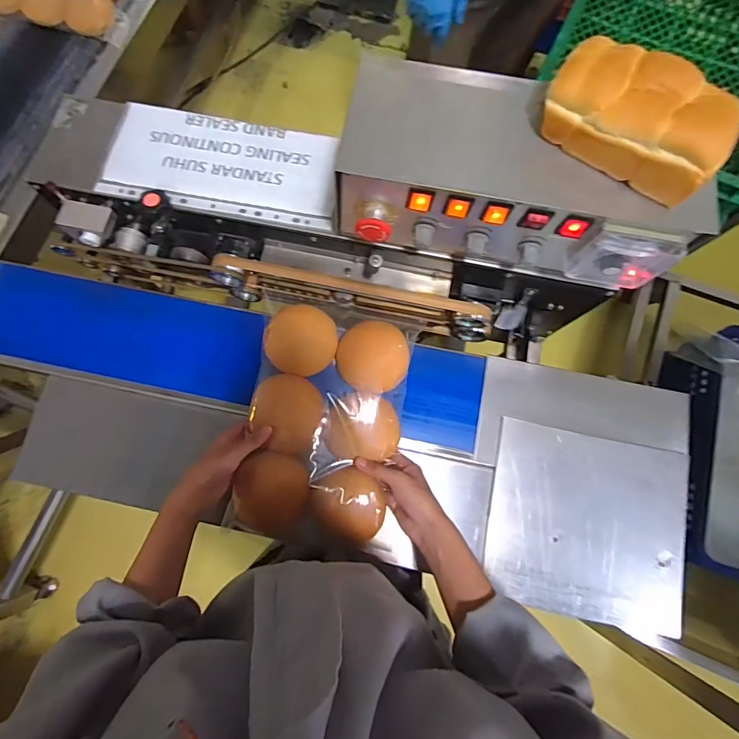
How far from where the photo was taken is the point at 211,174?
542mm

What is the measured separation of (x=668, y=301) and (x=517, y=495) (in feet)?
3.609

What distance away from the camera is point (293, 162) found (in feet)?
1.811

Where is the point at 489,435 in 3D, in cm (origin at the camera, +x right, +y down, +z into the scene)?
(16.1, 8.7, 62.7)

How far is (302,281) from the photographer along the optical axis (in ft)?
1.899

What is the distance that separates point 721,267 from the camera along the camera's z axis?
4.274 feet

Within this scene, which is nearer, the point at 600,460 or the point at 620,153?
the point at 620,153

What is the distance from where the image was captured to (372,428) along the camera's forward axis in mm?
571

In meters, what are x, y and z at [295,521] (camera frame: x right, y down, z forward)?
(-0.100, 0.197, 0.593)

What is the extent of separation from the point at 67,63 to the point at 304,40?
1169 mm

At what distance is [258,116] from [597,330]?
142.3 cm

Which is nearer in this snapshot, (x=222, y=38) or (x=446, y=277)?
(x=446, y=277)

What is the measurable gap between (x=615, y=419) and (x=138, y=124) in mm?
765

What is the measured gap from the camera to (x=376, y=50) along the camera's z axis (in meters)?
1.705

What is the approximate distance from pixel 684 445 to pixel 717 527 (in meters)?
0.847

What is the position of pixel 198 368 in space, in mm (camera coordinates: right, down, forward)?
(-345, -5, 866)

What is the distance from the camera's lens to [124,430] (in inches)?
29.11

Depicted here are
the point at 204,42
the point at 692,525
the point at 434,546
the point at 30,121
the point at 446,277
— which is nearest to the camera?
the point at 434,546

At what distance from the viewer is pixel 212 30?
160.7cm

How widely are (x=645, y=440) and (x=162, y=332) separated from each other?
81.8 centimetres

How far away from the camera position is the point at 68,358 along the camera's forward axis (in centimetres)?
74.1

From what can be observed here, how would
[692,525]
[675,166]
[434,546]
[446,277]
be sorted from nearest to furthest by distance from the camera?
[675,166] < [434,546] < [446,277] < [692,525]
